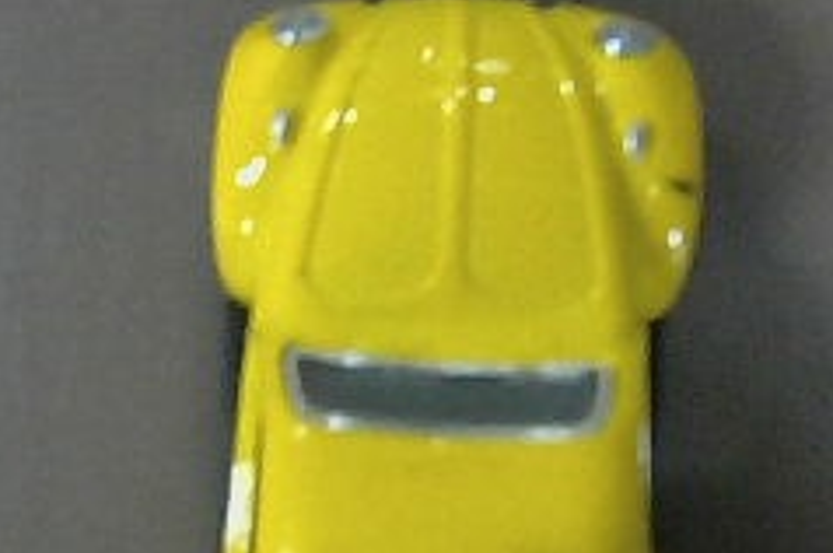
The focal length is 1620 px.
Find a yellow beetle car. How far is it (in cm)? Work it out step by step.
Location: (460, 176)
Edges: (229, 491), (646, 499)
Apparent span = sqrt((646 - 229)**2 + (499 - 491)**2) = 417 px
Real span ~ 4.1 cm
Distance from the camera = focal length * real span / apparent span = 1620 * 4.1 / 417 = 15.9 cm
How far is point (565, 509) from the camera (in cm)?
15.2
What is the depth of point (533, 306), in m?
0.152
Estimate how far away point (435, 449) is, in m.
0.153
